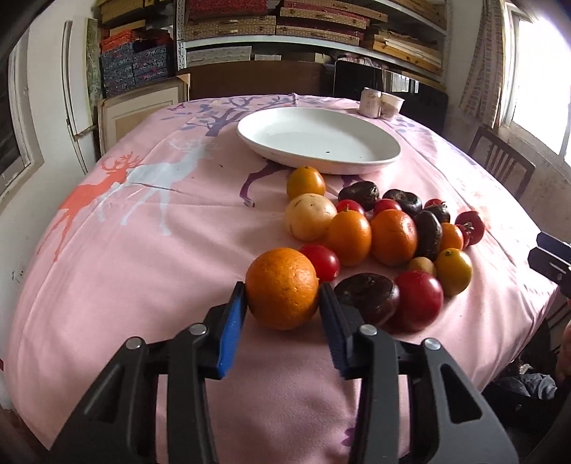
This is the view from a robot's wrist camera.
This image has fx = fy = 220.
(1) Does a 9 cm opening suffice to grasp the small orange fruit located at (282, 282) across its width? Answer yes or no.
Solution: Yes
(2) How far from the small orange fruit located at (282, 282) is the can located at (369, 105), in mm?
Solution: 643 mm
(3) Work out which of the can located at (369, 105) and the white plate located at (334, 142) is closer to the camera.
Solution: The white plate
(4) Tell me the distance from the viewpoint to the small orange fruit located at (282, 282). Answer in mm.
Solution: 103 mm
